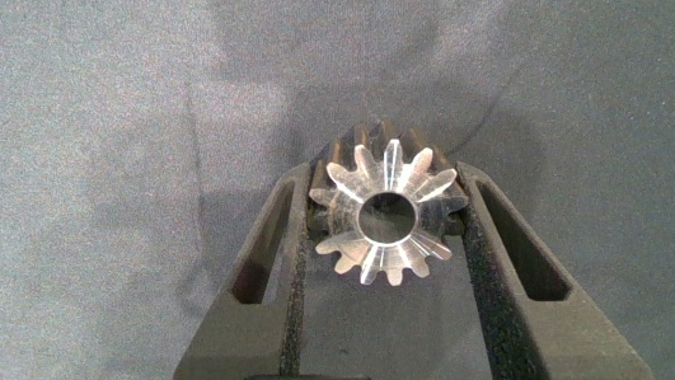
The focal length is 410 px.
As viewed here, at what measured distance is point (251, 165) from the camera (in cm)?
12.9

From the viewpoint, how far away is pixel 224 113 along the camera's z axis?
0.123m

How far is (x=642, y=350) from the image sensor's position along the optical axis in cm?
15.2

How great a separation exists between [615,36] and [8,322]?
0.223m

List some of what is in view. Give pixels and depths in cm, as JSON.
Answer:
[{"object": "smaller gear", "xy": [383, 211], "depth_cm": 11.1}]

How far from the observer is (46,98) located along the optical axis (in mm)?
123

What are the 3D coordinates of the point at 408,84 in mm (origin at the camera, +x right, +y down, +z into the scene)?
(20, -30, 119)

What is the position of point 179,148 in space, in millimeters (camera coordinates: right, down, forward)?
(-48, -13, 128)

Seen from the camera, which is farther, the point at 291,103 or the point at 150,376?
the point at 150,376

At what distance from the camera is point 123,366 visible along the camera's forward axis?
161 millimetres

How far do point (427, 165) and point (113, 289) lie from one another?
11.9 centimetres

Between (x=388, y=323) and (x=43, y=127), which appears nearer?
(x=43, y=127)

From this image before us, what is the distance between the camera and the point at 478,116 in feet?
0.398

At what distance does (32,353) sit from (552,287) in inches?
7.26

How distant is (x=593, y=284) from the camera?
142 millimetres

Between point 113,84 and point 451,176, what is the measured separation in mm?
99

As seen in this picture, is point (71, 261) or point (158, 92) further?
point (71, 261)

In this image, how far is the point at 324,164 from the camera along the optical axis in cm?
11.4
